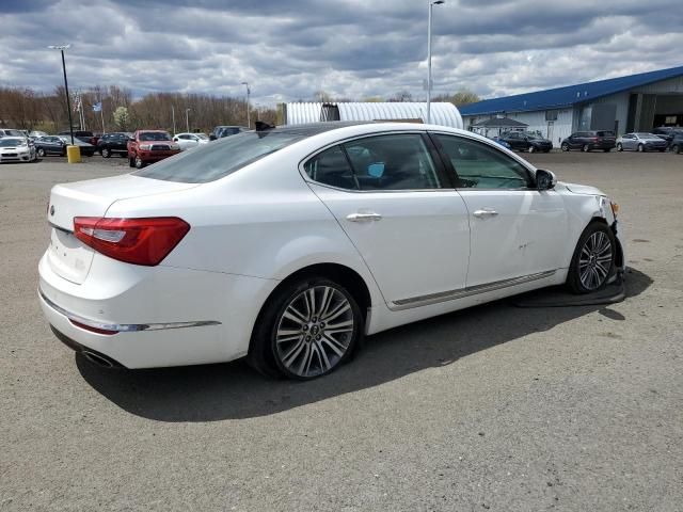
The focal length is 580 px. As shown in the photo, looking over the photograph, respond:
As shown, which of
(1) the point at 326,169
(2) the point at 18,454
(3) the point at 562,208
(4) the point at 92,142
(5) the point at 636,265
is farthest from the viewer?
(4) the point at 92,142

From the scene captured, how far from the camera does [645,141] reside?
4281cm

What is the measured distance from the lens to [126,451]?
2916mm

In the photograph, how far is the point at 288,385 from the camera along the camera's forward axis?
3633 mm

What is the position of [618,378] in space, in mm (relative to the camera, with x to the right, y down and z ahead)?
(1775, 783, 3701)

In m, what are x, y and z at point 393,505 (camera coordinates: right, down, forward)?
(0.22, 1.08, 2.50)

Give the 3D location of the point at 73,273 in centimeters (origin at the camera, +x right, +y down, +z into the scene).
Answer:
(-152, 10, 328)

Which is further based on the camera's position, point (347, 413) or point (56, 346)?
point (56, 346)

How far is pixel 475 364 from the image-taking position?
395 centimetres

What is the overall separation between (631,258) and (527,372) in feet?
13.2

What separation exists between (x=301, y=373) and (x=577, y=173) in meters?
23.2

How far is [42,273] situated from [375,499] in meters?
2.51

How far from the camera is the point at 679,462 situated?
9.16ft

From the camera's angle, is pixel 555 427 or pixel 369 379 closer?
pixel 555 427

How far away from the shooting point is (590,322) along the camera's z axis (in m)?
4.74

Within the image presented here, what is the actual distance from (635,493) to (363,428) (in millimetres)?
1323

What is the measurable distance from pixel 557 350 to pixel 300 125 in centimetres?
250

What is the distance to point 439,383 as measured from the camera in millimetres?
3668

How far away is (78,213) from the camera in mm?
3248

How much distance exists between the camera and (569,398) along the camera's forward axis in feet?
11.3

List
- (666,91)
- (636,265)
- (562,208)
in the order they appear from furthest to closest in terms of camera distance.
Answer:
(666,91)
(636,265)
(562,208)

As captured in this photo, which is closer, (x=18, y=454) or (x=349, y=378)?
(x=18, y=454)

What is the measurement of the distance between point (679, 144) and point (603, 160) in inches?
418
